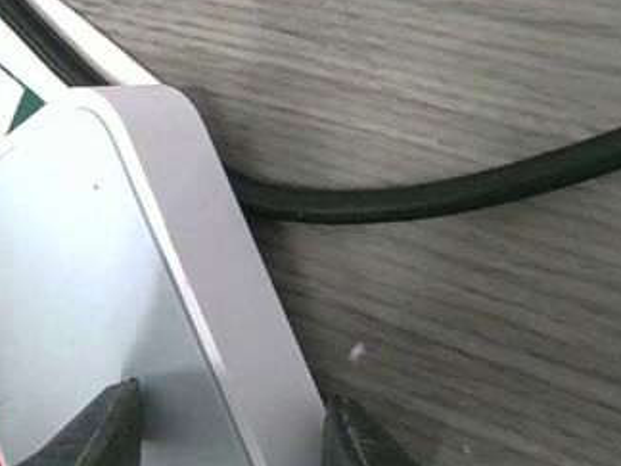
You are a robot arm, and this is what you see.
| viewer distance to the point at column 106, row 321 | 14.8 centimeters |
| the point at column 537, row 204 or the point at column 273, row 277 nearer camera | the point at column 537, row 204 |
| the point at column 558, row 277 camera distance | 13.7 centimeters |
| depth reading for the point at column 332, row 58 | 15.2 centimeters |
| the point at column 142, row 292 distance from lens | 14.2 centimeters |
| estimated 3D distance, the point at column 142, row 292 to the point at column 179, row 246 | 1.1 centimeters |
